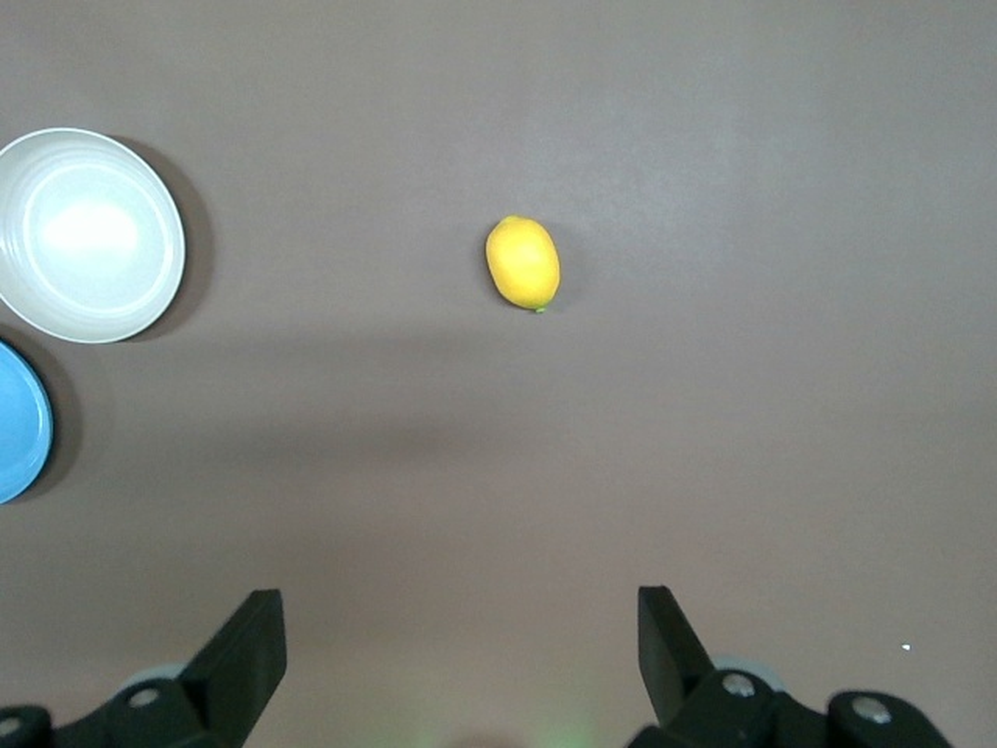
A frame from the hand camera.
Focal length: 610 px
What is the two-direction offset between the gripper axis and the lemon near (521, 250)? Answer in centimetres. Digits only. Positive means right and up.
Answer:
[3.1, 12.7]
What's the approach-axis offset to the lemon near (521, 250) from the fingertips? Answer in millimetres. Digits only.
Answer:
383
